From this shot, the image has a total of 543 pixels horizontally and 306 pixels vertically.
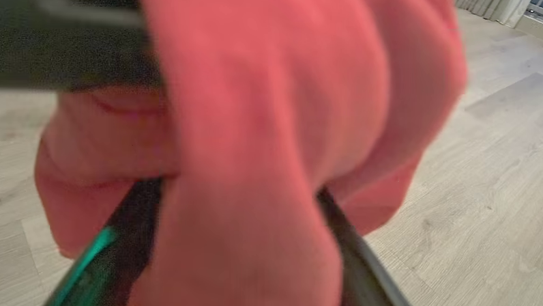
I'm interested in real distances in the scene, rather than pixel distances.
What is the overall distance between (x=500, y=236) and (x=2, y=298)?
1075 mm

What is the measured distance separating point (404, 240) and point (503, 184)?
520mm

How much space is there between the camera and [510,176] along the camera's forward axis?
3.908 feet

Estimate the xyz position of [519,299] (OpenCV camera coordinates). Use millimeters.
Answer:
(517, 305, 806)

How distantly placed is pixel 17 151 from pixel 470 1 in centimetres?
380.1

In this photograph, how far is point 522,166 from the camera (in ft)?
4.157

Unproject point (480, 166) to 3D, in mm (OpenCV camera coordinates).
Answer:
(658, 39, 1182)

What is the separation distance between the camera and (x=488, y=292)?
31.23 inches

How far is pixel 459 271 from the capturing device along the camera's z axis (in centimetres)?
81.1

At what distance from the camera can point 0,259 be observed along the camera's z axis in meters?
0.516

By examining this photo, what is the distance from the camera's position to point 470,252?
2.848ft

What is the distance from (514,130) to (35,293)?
1677 mm

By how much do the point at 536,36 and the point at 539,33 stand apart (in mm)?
36

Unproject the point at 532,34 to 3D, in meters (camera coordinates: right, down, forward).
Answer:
(2.271, -1.041, 3.166)

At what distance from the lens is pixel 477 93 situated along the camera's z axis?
168.2 centimetres

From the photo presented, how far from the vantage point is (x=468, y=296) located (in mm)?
770

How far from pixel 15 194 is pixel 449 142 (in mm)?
1274

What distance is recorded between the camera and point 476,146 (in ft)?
4.197
